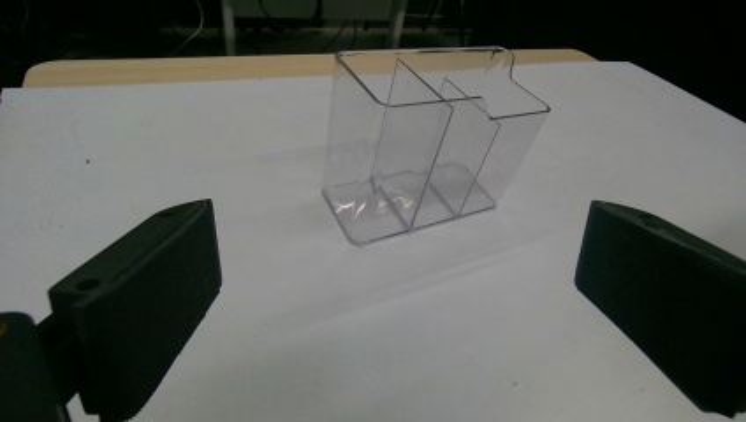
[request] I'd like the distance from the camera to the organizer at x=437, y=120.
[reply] Approximately 7.7 in.
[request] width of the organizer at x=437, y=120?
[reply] Approximately 5.2 in.
